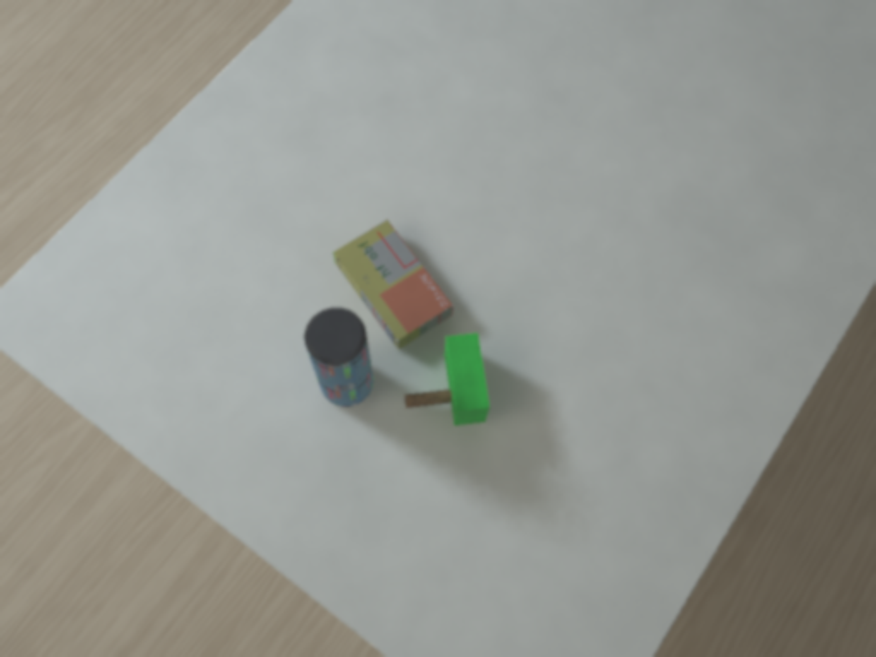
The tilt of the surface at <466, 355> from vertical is 90 degrees.
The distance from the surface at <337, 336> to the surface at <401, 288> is 5.9 in.
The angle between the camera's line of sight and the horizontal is 69 degrees.
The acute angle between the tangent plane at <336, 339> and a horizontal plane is 0 degrees.
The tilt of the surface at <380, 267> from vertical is 90 degrees.
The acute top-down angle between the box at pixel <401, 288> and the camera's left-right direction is 55 degrees.
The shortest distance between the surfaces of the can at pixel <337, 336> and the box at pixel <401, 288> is 1.3 in.
